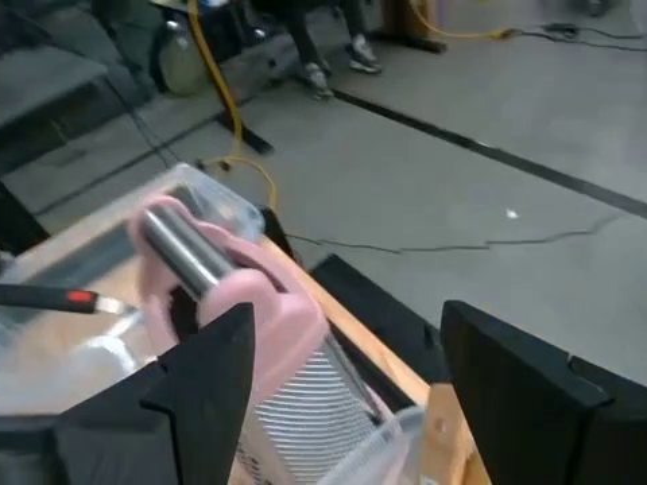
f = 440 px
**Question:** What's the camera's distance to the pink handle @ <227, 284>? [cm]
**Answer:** About 18 centimetres from the camera.

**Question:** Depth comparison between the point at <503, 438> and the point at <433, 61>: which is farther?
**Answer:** Farther: the point at <433, 61>

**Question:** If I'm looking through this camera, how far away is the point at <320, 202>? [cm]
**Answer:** Depth: 208 centimetres.

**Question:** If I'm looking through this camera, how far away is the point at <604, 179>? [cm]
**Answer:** The depth is 172 centimetres.

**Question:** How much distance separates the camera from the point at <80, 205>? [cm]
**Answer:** Roughly 270 centimetres.

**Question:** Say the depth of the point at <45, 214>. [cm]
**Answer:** About 272 centimetres from the camera.

